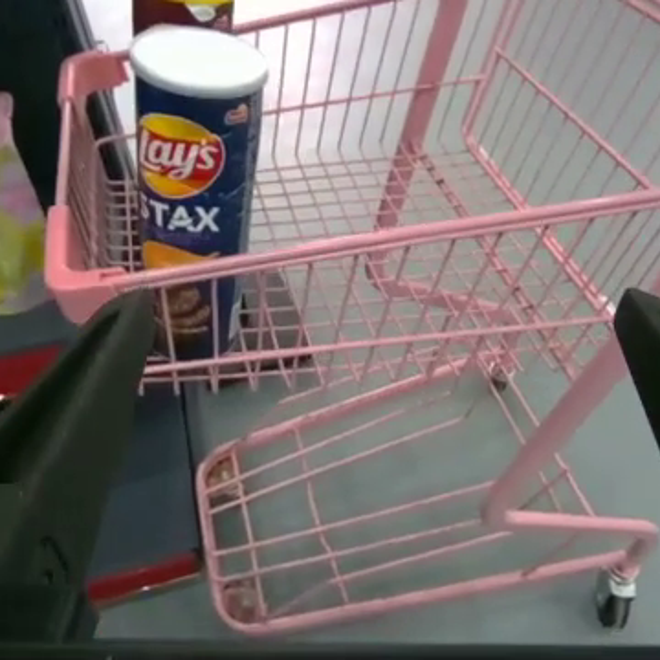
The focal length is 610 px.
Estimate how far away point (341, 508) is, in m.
0.963
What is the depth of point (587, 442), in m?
1.059
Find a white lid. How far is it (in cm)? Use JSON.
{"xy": [200, 63], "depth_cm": 29.2}
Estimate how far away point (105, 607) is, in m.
0.873
